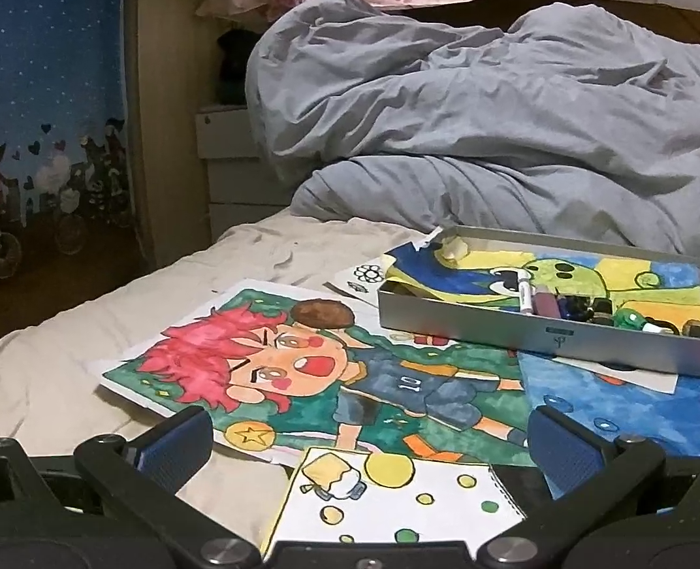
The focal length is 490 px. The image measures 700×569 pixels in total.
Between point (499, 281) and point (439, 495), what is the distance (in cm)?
34.1

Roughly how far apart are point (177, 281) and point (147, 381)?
253 mm

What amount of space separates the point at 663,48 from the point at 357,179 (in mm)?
694

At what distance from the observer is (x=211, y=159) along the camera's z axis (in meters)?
1.280

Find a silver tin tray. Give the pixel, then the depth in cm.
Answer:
(561,334), 37.0 cm

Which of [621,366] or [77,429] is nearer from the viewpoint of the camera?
[77,429]

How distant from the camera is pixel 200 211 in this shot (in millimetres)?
1341

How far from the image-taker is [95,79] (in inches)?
36.46

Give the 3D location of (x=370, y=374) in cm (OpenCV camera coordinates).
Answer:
(1.6, 6.9, 37.1)

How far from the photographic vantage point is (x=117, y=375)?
336 millimetres

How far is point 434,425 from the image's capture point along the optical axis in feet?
1.012

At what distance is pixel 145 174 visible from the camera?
1143 millimetres

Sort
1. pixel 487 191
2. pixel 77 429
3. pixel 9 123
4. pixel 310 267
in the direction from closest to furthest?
pixel 77 429 → pixel 310 267 → pixel 487 191 → pixel 9 123

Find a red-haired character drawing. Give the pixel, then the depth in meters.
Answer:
(313, 372), 0.376 meters

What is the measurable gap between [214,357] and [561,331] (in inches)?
11.21

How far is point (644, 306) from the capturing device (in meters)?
0.454

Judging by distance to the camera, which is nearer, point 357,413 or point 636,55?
point 357,413

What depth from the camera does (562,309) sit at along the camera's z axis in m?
0.427

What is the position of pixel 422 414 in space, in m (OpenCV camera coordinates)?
(0.049, 0.088, 0.321)

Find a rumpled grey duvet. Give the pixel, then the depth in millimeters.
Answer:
[561, 136], 611 millimeters
